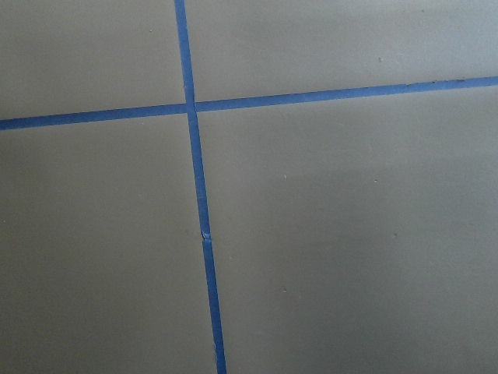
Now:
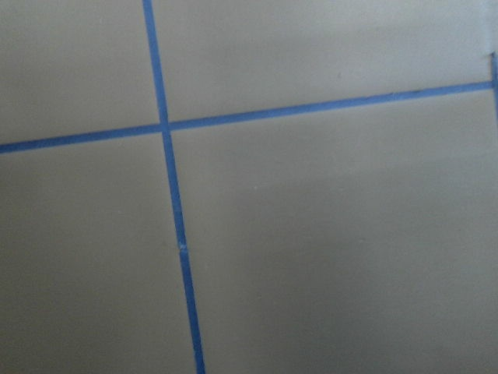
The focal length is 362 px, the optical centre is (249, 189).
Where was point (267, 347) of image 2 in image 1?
[289, 342]
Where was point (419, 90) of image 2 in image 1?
[462, 79]
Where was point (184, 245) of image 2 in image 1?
[208, 234]
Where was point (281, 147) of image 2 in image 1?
[314, 134]
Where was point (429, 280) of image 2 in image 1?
[459, 280]
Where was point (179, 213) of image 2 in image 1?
[203, 200]
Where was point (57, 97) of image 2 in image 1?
[75, 69]
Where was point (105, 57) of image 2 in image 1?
[129, 27]
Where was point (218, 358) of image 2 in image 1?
[238, 352]
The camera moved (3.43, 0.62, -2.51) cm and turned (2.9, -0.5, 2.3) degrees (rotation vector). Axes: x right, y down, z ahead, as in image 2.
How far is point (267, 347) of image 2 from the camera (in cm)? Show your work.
Match in image 1: (289, 342)
Lens distortion: small
With the camera's turn undone = (289, 342) rotated by (-2.9, 0.5, -2.3) degrees = (300, 362)
Disparity in x = 300 - 267 = 33 px
Pixels from centre = 300 - 249 = 51 px
Depth = (focal length * move right - pixels from centre * move ahead) / disparity = (362 * 3.43 - 51 * (-2.51)) / 33 = (1241.66 - (-128.01)) / 33 = 1369.67 / 33 = 41.5 cm
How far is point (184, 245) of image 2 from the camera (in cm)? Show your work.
Match in image 1: (208, 234)
Lens distortion: small
With the camera's turn undone = (208, 234) rotated by (-2.9, 0.5, -2.3) degrees = (213, 254)
Disparity in x = 213 - 184 = 29 px
Pixels from centre = 213 - 249 = -36 px
Depth = (focal length * move right - pixels from centre * move ahead) / disparity = (362 * 3.43 - (-36) * (-2.51)) / 29 = (1241.66 - 90.36) / 29 = 1151.3 / 29 = 39.7 cm
